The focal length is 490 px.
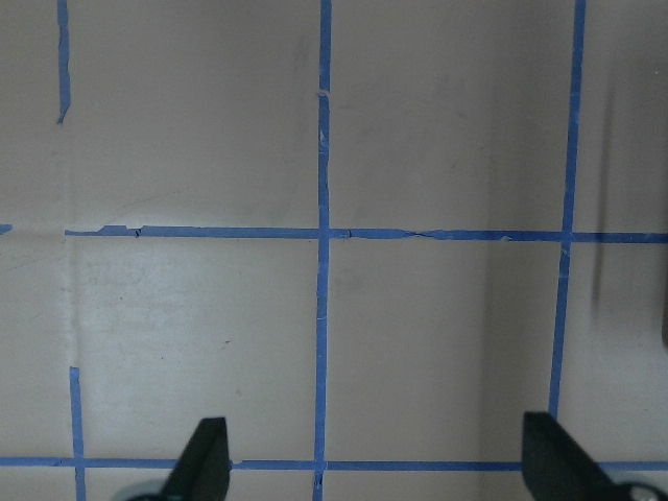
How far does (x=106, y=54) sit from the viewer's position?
0.450 meters

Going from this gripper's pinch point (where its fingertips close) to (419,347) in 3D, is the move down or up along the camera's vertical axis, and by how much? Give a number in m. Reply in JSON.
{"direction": "down", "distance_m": 0.039}

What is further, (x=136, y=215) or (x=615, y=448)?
(x=615, y=448)

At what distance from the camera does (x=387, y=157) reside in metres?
0.464

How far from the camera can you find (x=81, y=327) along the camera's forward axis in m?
0.480

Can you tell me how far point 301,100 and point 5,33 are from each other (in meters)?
0.280

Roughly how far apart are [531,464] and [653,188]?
17.16 inches

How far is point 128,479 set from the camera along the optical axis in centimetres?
50.0

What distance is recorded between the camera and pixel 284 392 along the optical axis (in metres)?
0.491

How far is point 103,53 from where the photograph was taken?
0.450 meters

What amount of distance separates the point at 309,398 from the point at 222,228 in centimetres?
19.2

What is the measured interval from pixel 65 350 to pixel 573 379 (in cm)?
51.2

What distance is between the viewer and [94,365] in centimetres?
48.5

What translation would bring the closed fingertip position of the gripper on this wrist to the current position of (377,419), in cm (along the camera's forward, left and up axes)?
(33.5, -3.0, -11.4)

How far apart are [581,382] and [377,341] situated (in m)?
0.214

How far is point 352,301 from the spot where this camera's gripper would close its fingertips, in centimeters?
32.1

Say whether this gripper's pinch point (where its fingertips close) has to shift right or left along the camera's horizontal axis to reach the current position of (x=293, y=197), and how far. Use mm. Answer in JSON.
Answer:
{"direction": "left", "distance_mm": 53}

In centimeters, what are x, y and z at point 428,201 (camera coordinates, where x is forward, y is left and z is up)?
(47.0, -8.9, 4.7)

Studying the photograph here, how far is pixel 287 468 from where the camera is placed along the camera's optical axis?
50.0 centimetres

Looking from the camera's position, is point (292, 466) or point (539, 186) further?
point (292, 466)

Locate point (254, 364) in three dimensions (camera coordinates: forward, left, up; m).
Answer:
(0.487, 0.082, -0.115)

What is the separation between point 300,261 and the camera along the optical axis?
47.5 centimetres

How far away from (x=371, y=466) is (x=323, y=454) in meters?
0.051

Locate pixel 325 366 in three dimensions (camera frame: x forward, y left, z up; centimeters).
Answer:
(48.8, 1.1, -11.7)
